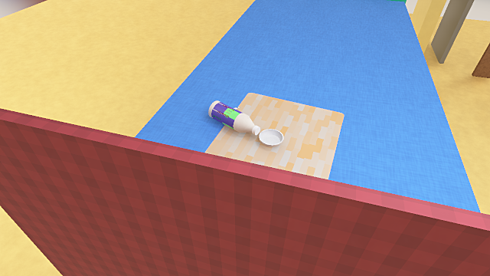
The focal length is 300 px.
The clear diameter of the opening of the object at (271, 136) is 8 cm.
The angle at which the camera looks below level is 41 deg.
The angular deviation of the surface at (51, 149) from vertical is 0 deg.
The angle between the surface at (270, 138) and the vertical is 88 deg.
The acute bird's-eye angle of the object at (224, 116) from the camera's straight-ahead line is 51 deg.
